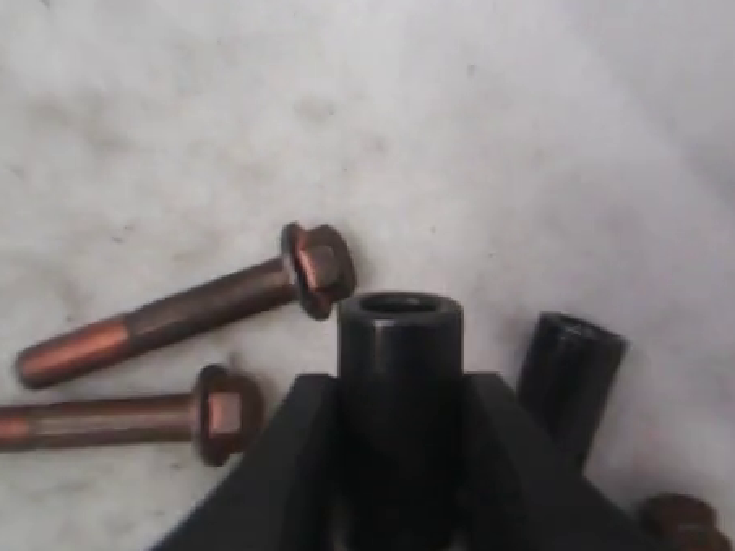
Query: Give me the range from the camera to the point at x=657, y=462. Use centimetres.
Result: The point at x=657, y=462 sits about 19.6 cm away.
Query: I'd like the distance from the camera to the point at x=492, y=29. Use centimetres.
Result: Maybe 18.8 cm.
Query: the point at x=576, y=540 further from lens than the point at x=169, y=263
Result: no
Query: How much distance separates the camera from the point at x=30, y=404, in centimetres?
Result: Maybe 20.6 cm.
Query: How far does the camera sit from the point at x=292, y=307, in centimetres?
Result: 20.1 cm, roughly.
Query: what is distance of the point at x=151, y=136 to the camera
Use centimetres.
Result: I'd say 20.0 cm.
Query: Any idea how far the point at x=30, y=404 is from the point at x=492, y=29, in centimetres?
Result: approx 14.7 cm
